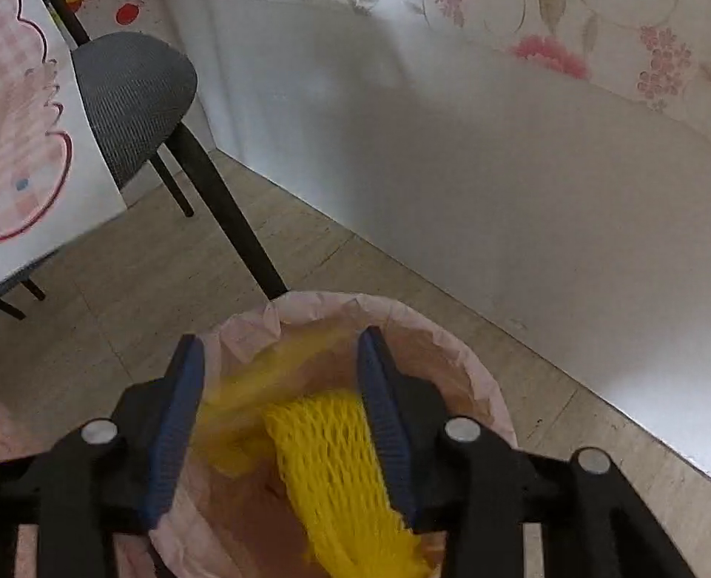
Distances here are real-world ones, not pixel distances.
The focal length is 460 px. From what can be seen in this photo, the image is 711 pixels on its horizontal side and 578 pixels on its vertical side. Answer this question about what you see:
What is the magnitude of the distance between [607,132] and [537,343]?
34.8 centimetres

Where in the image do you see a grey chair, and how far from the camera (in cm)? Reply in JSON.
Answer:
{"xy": [132, 92], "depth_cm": 26.0}

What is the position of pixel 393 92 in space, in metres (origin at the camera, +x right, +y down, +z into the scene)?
(0.049, -0.222, 0.488)

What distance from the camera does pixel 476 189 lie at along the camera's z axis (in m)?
0.503

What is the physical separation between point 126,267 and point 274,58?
1.675 ft

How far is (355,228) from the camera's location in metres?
0.785

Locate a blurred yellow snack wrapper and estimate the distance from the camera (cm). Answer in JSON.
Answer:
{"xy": [243, 403], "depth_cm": 37.1}

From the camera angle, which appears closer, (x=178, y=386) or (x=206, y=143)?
(x=178, y=386)

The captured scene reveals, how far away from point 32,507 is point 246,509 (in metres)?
0.374

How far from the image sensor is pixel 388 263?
0.759 metres

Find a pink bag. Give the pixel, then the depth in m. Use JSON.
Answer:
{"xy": [479, 381], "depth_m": 0.316}

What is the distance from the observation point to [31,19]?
37.4 cm

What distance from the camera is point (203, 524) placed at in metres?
0.305

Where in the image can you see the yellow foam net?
[339,499]

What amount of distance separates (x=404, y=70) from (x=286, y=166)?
414 millimetres

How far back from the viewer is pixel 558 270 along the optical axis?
1.600ft

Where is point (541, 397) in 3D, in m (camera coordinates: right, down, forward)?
(0.264, 0.156, 0.594)

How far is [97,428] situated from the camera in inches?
2.88

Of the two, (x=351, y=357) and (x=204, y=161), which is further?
(x=351, y=357)

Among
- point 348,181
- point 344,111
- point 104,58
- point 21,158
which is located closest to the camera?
point 21,158

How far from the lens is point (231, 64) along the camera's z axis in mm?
699
